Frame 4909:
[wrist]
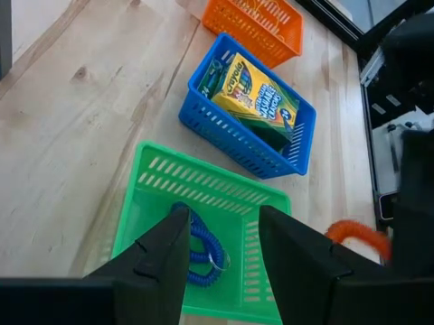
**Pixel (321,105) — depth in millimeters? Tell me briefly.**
About 497mm from the camera.

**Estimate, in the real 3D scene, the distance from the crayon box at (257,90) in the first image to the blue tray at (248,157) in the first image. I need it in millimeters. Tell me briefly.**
Roughly 74mm in a straight line.

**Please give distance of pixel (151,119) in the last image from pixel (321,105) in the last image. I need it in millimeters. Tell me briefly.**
Just about 319mm.

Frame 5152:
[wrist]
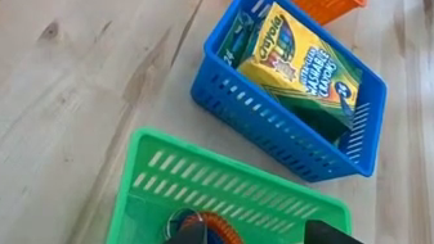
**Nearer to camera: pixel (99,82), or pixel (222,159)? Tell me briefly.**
Going with pixel (222,159).

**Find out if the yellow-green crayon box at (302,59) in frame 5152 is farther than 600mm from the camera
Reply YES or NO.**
NO

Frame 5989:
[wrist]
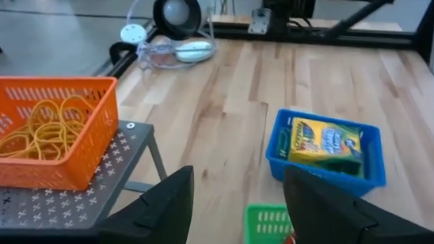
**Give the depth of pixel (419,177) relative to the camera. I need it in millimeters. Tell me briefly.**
386mm from the camera.

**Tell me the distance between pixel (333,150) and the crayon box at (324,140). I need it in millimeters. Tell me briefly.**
Best guess: 22mm.

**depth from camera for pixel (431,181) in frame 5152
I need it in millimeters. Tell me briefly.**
Looks like 442mm.

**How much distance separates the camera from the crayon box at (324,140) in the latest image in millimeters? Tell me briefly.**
Its depth is about 379mm.

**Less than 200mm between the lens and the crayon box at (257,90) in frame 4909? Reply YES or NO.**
NO

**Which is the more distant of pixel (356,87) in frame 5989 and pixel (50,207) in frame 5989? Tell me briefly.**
Pixel (356,87) in frame 5989 is further away.

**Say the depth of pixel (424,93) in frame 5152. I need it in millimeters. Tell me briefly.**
Around 525mm.

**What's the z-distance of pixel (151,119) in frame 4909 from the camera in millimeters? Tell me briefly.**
It's 292mm away.

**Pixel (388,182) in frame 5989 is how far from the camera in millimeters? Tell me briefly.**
Looks like 381mm.

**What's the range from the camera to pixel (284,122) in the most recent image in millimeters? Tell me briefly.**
It's about 423mm away.

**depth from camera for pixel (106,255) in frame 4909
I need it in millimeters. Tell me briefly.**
Somewhere near 217mm.

